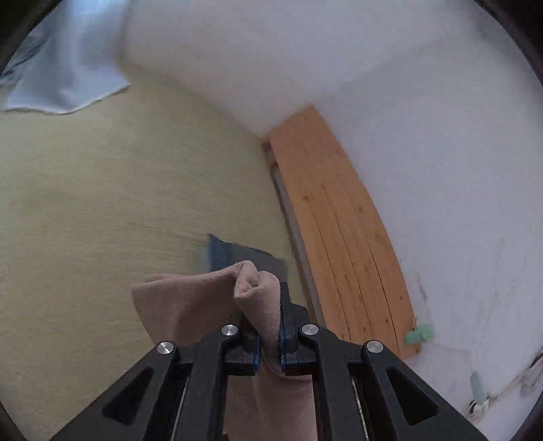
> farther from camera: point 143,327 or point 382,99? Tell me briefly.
Point 382,99 is more distant.
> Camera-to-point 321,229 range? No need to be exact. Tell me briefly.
Point 321,229 sits about 97 centimeters away.
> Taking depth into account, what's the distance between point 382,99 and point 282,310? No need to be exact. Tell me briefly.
That's roughly 130 centimeters.
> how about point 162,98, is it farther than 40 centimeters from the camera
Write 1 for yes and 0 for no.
1
